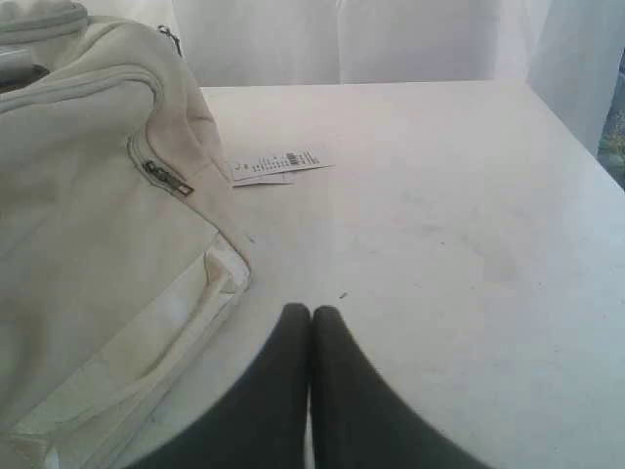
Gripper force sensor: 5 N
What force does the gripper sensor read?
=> 5 N
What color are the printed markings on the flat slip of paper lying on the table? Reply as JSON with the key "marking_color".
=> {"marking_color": "black"}
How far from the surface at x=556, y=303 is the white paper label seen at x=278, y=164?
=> About 29.9 cm apart.
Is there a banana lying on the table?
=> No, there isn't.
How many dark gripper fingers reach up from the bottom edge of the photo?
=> Two fingers
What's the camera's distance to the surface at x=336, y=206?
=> Looks like 44.6 cm.
